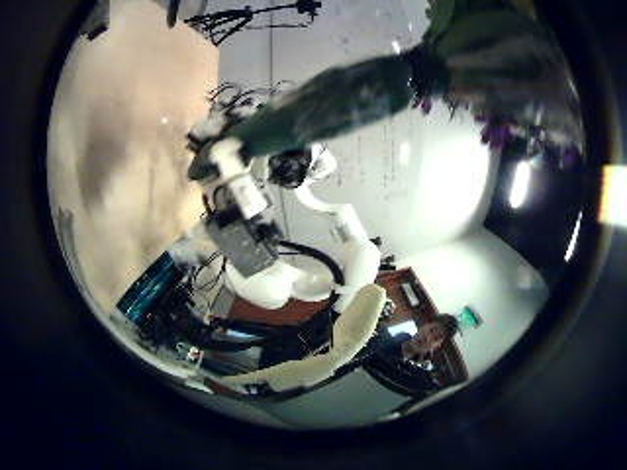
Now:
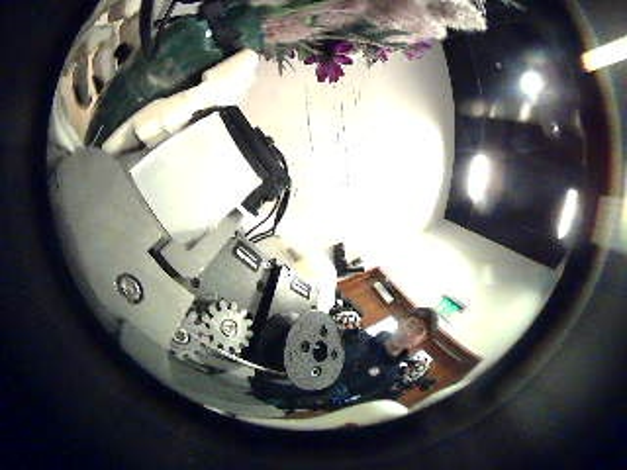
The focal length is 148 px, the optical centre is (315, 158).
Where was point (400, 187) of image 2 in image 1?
[444, 186]
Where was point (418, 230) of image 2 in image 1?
[454, 236]
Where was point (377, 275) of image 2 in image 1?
[407, 275]
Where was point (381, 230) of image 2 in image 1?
[419, 229]
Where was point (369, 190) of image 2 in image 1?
[412, 187]
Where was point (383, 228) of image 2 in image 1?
[421, 228]
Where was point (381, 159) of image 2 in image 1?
[427, 155]
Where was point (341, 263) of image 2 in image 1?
hidden
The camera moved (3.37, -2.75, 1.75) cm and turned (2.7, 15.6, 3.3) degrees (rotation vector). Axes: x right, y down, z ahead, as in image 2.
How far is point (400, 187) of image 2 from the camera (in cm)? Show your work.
Match in image 1: (444, 186)
Lens distortion: too large to triangulate
Depth ~ 136.9 cm
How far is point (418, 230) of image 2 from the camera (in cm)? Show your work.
Match in image 1: (454, 236)
Lens distortion: too large to triangulate
Depth ~ 157.7 cm
